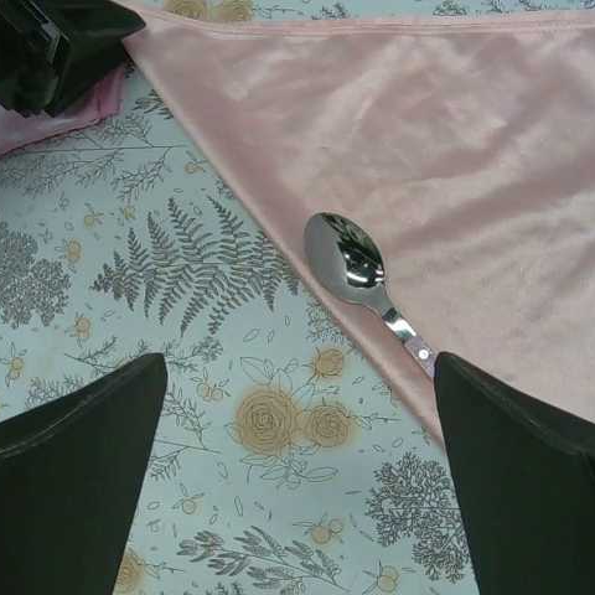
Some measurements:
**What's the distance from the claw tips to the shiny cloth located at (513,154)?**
0.239m

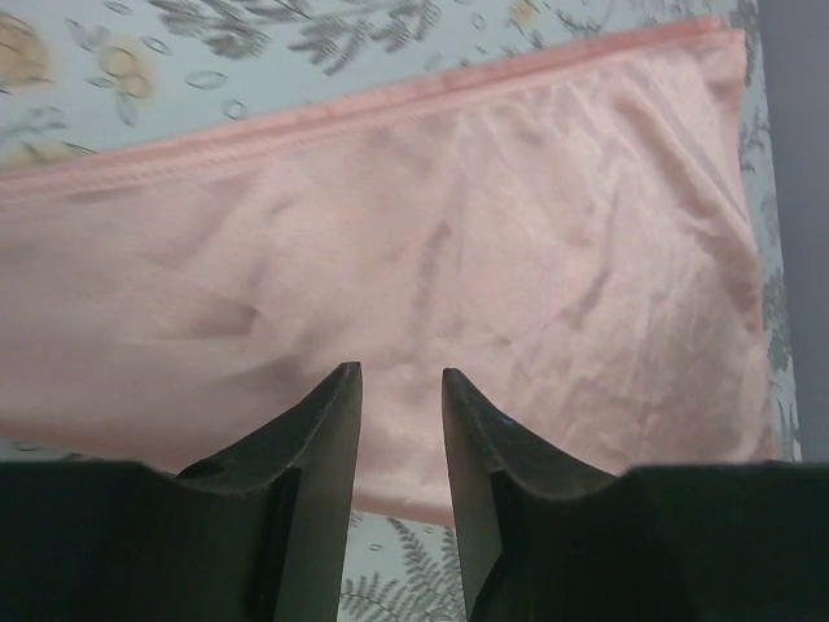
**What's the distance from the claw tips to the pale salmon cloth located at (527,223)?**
0.117m

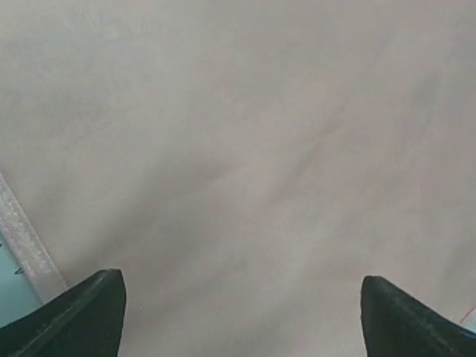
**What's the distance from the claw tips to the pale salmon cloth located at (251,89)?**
0.070m

